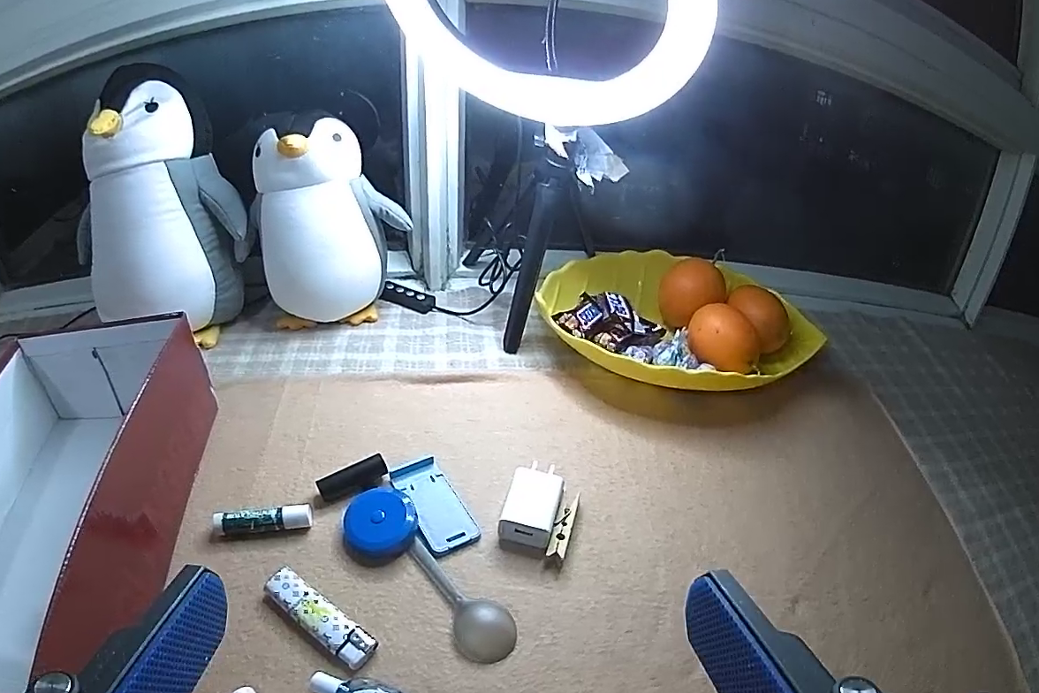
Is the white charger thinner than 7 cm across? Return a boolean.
True
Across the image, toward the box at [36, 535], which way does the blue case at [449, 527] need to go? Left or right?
Left.
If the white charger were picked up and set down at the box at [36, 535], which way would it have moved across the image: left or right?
Left.
